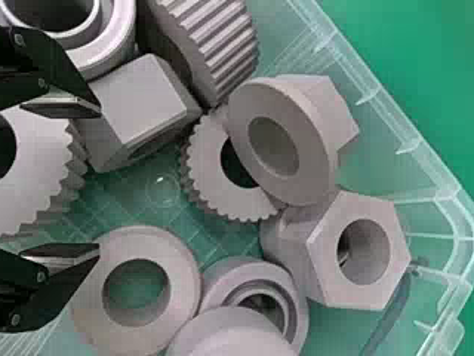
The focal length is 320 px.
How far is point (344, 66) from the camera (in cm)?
21.4
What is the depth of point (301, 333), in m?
0.277
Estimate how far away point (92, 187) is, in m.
0.289
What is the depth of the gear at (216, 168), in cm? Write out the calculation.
True span ~ 8.7 cm
Opposite edges: (194, 131), (248, 221)
Span in pixels = sqrt((248 - 194)**2 + (221 - 131)**2) = 105 px
Distance from the camera = focal length * true span / span in pixels = 320 * 8.7 / 105 = 26.5 cm
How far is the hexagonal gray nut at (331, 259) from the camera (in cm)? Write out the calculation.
True span ~ 9.6 cm
Opposite edges: (292, 274), (404, 234)
Span in pixels = sqrt((404 - 292)**2 + (274 - 234)**2) = 119 px
Distance from the camera = focal length * true span / span in pixels = 320 * 9.6 / 119 = 25.8 cm
